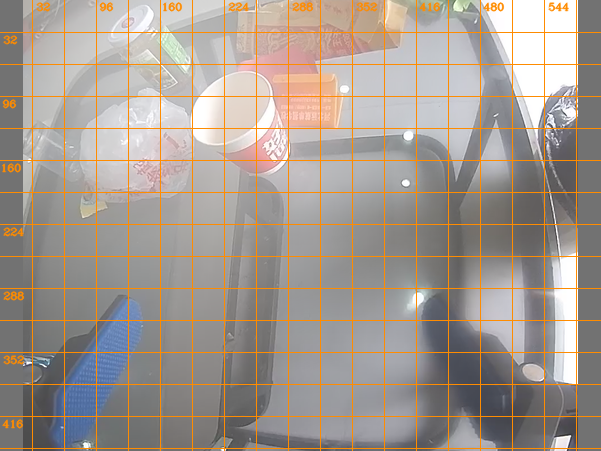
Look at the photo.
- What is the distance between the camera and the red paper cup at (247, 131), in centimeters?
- approx. 25.4 cm
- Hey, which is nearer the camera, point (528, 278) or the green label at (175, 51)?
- point (528, 278)
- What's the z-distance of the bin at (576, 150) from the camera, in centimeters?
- approx. 43.9 cm
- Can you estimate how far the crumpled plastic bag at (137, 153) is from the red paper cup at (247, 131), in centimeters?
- approx. 12.0 cm
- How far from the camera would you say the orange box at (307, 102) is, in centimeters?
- approx. 31.6 cm
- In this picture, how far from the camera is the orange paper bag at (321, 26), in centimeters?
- approx. 32.9 cm
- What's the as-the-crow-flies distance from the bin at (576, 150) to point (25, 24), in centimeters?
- approx. 310.3 cm
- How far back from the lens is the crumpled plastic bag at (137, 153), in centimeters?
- approx. 29.5 cm
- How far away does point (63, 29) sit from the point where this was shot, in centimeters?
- approx. 163.4 cm
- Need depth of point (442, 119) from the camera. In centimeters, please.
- approx. 77.2 cm
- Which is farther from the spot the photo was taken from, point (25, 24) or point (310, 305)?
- point (25, 24)
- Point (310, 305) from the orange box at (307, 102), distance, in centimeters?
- approx. 50.5 cm
